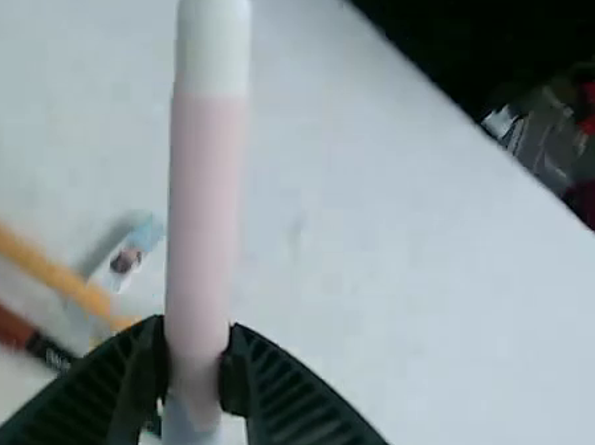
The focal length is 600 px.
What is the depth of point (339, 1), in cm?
43.8
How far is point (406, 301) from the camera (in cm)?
37.3
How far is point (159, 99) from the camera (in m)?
0.352
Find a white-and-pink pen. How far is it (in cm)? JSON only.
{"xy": [214, 9], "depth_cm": 10.4}
